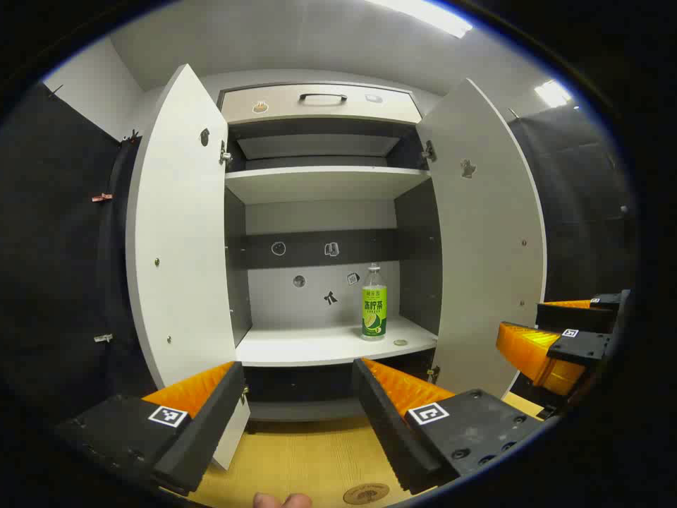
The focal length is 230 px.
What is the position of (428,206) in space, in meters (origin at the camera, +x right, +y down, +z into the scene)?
(0.236, -0.136, 0.540)

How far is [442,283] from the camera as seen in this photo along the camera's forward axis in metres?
0.484

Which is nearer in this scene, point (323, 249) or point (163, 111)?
point (163, 111)

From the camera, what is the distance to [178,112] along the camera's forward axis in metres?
0.186

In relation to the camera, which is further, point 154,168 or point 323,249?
point 323,249

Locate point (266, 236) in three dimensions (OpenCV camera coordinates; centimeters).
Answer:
(-22.2, -6.2, 67.5)

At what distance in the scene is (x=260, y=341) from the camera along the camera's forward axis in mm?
523

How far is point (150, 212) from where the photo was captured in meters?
0.170

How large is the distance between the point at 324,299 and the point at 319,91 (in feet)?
2.281

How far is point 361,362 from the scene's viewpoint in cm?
14.2

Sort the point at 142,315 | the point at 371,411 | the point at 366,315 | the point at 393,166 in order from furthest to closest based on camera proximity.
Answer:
the point at 393,166, the point at 366,315, the point at 142,315, the point at 371,411

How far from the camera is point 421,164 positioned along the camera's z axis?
51.6cm

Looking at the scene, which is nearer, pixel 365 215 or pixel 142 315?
pixel 142 315

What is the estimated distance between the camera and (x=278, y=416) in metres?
0.404

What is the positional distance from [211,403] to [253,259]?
0.628 m

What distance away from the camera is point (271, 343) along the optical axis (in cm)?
50.6

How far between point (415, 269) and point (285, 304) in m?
0.417

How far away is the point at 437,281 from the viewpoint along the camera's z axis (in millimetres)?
518

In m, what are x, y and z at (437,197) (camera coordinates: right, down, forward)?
(0.236, -0.145, 0.478)

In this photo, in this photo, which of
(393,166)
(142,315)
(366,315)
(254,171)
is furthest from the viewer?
(393,166)

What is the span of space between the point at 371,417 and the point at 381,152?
0.776m

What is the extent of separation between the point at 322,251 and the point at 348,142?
0.395 metres

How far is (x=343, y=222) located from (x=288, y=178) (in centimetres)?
27.9
